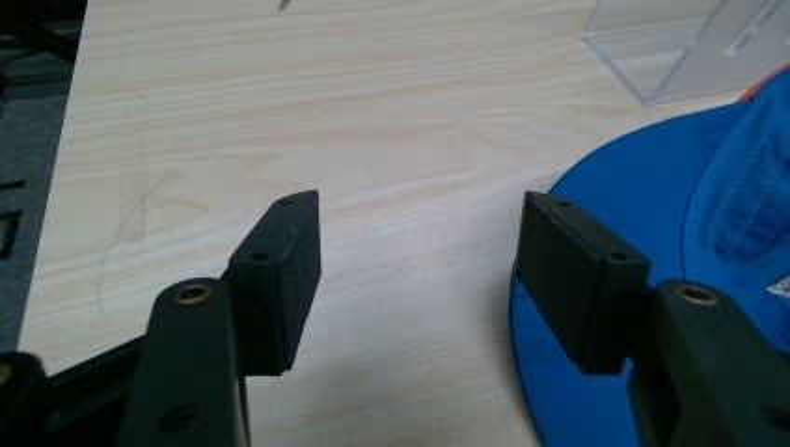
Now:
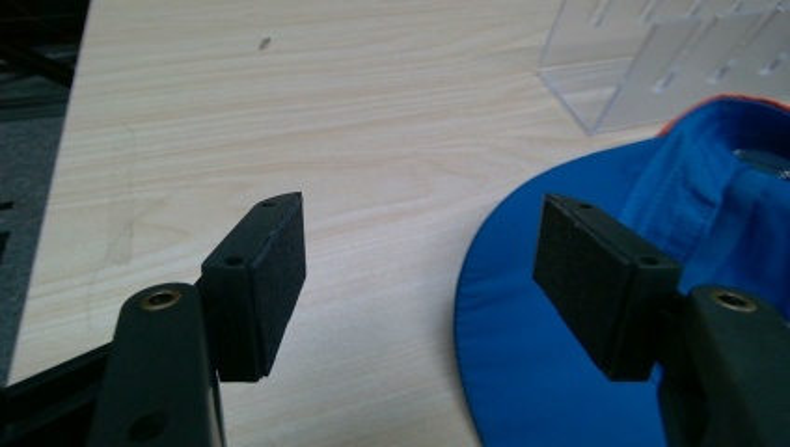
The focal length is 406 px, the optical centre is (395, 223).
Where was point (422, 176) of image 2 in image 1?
[461, 147]
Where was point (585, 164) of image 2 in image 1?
[660, 132]
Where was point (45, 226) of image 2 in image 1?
[51, 199]
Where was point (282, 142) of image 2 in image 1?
[306, 110]
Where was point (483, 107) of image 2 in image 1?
[525, 73]
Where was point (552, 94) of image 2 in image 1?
[600, 60]
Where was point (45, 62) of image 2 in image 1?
[54, 38]
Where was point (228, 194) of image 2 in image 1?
[249, 166]
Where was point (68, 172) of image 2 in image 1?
[74, 141]
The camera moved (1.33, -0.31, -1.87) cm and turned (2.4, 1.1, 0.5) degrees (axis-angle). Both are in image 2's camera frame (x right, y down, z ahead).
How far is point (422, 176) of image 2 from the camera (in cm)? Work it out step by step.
Match in image 1: (461, 147)
Lens distortion: small
Corrected for the turn = (461, 147) rotated by (-2.4, -1.1, -0.5) degrees = (452, 164)
Shift in x = 452 - 422 = 30 px
Pixels from centre = 452 - 395 = 57 px
Depth = (focal length * move right - pixels from centre * move ahead) / shift = (406 * 1.33 - 57 * (-1.87)) / 30 = (539.98 - (-106.59)) / 30 = 646.57 / 30 = 21.6 cm
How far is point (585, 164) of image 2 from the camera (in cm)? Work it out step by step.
Match in image 1: (660, 132)
Lens distortion: small
Corrected for the turn = (660, 132) rotated by (-2.4, -1.1, -0.5) degrees = (646, 148)
Shift in x = 646 - 585 = 61 px
Pixels from centre = 646 - 395 = 251 px
Depth = (focal length * move right - pixels from centre * move ahead) / shift = (406 * 1.33 - 251 * (-1.87)) / 61 = (539.98 - (-469.37)) / 61 = 1009.35 / 61 = 16.5 cm
